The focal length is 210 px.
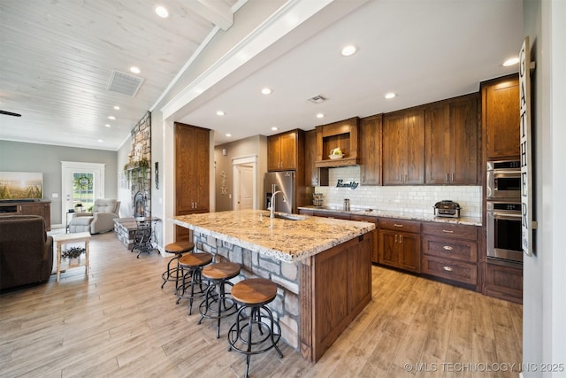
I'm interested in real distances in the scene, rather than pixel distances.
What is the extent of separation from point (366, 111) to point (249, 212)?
2681 millimetres

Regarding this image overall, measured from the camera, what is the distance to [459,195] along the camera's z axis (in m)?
3.23

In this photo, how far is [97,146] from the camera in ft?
26.3

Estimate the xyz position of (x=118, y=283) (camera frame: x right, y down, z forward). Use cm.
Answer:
(-229, 132, 290)

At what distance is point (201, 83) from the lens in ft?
9.12

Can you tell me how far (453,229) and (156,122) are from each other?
5601 mm

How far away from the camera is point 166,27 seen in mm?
2311

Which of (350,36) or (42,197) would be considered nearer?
(350,36)

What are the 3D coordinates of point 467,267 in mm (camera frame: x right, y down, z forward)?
(2394, 1022, 2703)

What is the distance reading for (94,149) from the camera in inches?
320

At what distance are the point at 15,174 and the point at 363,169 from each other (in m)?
10.4

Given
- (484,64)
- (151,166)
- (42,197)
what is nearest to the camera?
(484,64)

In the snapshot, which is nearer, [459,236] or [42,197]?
[459,236]

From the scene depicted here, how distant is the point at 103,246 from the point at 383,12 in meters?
6.34

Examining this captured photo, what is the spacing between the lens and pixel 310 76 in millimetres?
2490

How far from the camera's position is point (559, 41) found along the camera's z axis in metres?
0.91

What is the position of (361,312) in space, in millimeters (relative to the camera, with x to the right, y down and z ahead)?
(837, 1324, 2227)

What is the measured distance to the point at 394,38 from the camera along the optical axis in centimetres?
183

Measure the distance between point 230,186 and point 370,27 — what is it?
5170mm

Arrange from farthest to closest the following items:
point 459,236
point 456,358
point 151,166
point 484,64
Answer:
point 151,166, point 459,236, point 484,64, point 456,358

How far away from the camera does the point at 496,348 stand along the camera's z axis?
172cm

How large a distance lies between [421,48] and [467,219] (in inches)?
93.1
